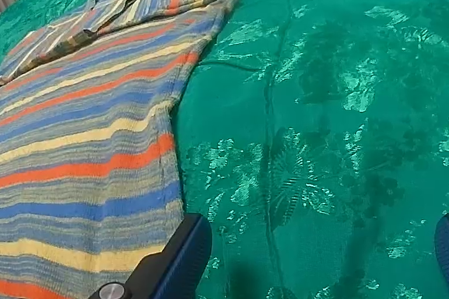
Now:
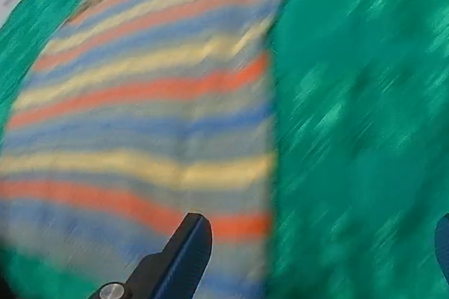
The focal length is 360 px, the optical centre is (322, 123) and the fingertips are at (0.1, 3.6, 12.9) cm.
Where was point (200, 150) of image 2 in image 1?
[111, 229]
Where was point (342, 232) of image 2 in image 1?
out of view
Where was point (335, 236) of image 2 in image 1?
out of view
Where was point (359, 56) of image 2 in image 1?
[270, 122]
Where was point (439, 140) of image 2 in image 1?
[365, 196]
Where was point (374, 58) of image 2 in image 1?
[285, 123]
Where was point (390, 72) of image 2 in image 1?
[304, 135]
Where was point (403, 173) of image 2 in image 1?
[329, 237]
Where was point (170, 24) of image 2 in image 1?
[77, 104]
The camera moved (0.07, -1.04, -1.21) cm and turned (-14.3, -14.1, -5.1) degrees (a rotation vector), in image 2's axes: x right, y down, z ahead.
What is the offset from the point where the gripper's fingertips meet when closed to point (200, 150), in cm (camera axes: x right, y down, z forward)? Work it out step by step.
Match in image 1: (111, 229)
Lens distortion: too large to triangulate
Depth: about 19.0 cm
Right of the camera: about -6.8 cm
Down from the camera: about 1.5 cm
From the fingertips = (right, down, depth) - fingertips = (-6.8, 1.5, 19.0) - (0.1, 3.6, 12.9) = (-6.9, -2.1, 6.1) cm
Between the fingers? no
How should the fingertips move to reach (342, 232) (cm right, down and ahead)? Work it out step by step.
Match in image 1: out of view, so can't triangulate
Depth: about 14.8 cm
Right of the camera = (x - centre x) * depth / focal length = (342 - 322) * 14.8 / 360 = 0.8 cm
Down from the camera = (y - centre y) * depth / focal length = (232 - 123) * 14.8 / 360 = 4.5 cm
From the fingertips = (right, down, depth) - fingertips = (0.8, 4.5, 14.8) - (0.1, 3.6, 12.9) = (0.7, 0.9, 1.9) cm
Between the fingers? no
